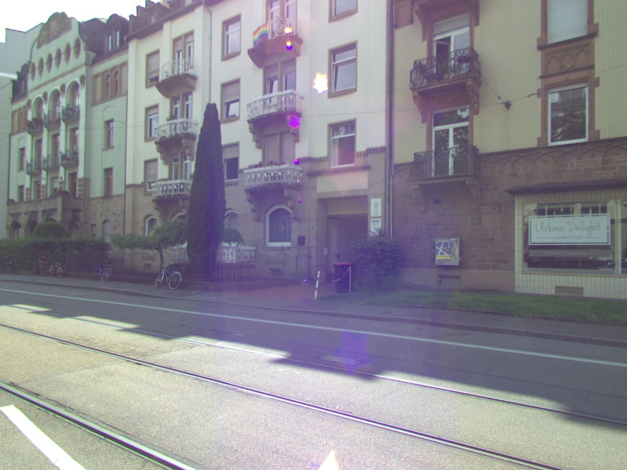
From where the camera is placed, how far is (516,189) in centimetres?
1572

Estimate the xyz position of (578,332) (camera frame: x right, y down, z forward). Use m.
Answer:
(5.42, 1.94, 9.48)

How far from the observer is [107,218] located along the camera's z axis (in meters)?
32.1

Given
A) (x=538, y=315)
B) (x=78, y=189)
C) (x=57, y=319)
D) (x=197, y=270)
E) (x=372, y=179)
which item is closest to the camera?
(x=57, y=319)

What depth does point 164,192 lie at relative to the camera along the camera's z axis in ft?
86.5

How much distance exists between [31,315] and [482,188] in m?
15.0

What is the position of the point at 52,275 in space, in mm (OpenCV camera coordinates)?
(-14102, 2113, 24021)

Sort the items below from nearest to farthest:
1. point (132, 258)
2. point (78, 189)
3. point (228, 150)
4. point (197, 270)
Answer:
1. point (197, 270)
2. point (228, 150)
3. point (132, 258)
4. point (78, 189)

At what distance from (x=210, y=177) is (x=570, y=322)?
13.4 meters

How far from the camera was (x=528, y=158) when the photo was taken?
53.6ft

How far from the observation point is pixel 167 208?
90.8 ft

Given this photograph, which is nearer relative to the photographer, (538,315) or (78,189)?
(538,315)

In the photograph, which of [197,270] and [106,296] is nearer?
[106,296]

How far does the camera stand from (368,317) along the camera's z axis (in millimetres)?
11456

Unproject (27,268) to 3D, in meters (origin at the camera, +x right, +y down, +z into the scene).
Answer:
(-16.73, 1.89, 26.01)

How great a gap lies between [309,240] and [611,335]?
13.8 m

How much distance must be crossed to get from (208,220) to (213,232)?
0.49 metres

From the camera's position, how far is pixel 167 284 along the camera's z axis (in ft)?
57.8

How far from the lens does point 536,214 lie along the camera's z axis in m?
19.3

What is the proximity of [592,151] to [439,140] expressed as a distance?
29.7 ft

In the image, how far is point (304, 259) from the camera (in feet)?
70.1

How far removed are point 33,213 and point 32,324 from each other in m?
30.5

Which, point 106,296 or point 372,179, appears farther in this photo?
point 372,179
